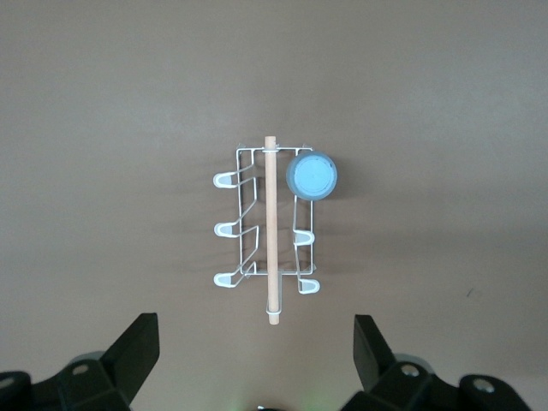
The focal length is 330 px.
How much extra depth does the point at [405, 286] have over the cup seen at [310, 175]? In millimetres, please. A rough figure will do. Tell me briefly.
by 188 millimetres
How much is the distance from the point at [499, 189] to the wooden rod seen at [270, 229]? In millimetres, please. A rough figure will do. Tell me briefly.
I get 432 millimetres.
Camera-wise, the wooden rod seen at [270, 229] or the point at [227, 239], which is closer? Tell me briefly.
Should be the wooden rod seen at [270, 229].
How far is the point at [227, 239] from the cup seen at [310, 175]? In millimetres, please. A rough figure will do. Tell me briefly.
Just about 249 millimetres.
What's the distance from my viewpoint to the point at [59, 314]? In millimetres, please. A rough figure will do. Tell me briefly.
It's roughly 649 millimetres from the lens.
